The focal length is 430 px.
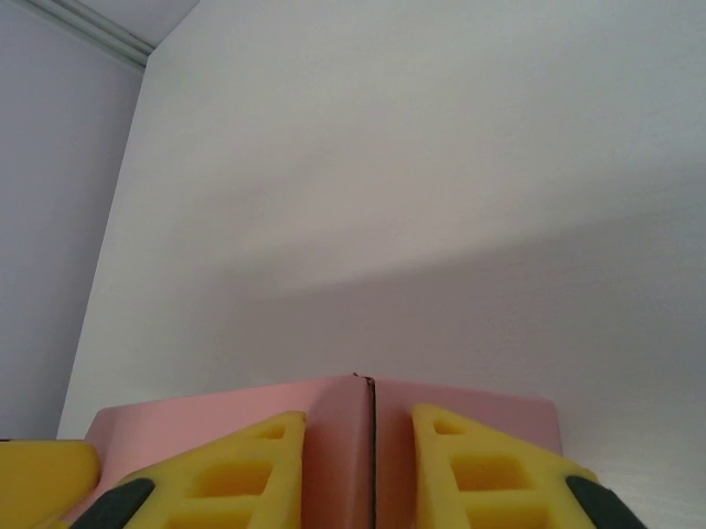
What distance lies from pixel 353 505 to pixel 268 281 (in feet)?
0.735

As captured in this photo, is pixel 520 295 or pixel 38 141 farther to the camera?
pixel 38 141

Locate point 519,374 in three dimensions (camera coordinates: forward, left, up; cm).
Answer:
(16.1, -6.1, -4.1)

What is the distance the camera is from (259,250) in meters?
0.306

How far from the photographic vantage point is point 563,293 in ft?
0.514

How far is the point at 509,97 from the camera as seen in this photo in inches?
7.63

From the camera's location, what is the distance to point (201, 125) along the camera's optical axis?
0.440m

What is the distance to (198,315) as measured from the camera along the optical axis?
346mm

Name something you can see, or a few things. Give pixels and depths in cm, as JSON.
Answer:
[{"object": "box", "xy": [337, 442], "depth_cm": 8.1}]

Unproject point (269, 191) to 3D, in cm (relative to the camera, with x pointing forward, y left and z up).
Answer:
(31.6, 6.3, 5.3)

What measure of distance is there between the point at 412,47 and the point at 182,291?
0.269m

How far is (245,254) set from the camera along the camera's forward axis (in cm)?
31.8

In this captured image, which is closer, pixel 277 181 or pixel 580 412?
pixel 580 412

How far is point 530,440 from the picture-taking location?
0.404 ft

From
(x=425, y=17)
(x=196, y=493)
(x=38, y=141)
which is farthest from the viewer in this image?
(x=38, y=141)

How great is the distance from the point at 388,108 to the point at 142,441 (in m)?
0.204

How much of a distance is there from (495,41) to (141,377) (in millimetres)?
387

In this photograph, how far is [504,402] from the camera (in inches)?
4.67
